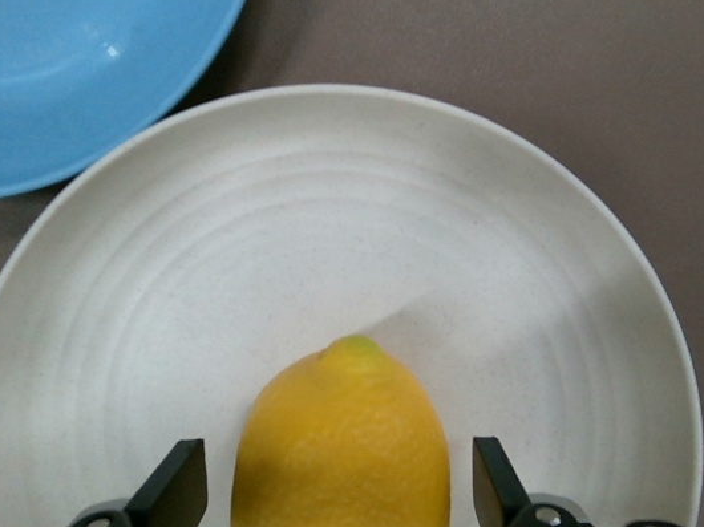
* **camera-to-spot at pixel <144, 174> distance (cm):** 15
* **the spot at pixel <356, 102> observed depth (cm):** 15
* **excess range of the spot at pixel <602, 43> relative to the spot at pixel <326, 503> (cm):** 5
